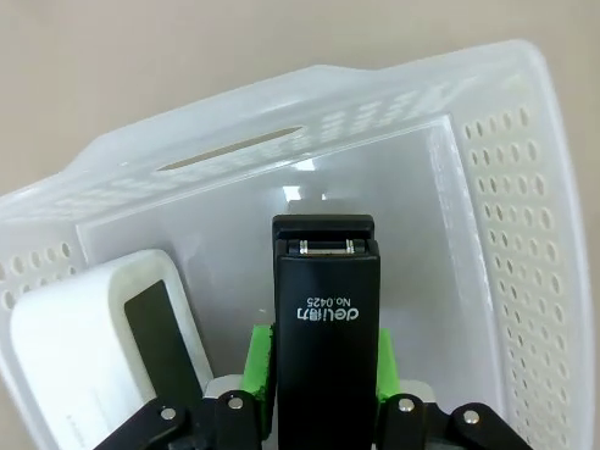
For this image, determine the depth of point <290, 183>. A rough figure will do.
About 8 inches.
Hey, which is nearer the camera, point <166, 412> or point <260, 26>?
Pretty sure it's point <166, 412>.
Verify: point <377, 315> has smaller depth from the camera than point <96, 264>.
yes
